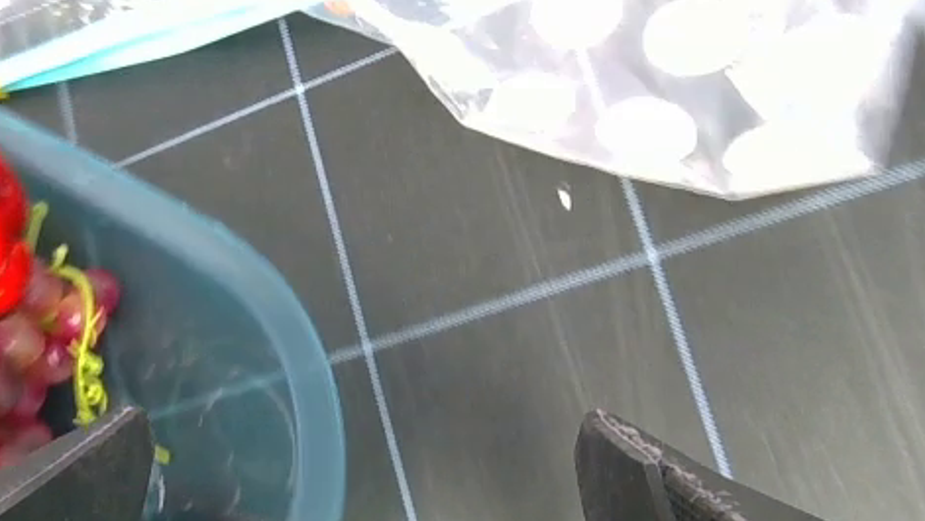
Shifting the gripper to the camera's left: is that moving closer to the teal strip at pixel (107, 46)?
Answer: yes
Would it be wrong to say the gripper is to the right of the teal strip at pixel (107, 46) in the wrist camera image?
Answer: no
